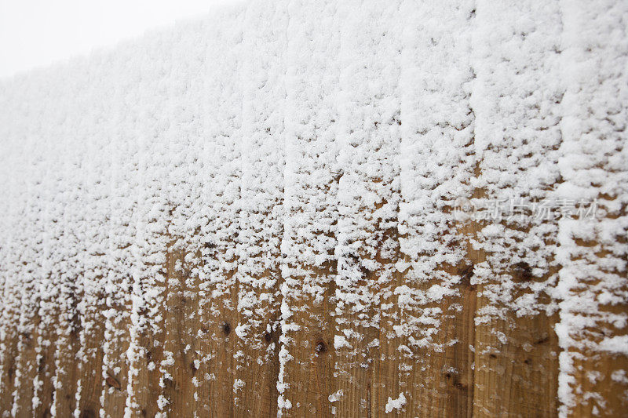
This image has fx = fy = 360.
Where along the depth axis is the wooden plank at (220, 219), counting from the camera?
~0.589 m
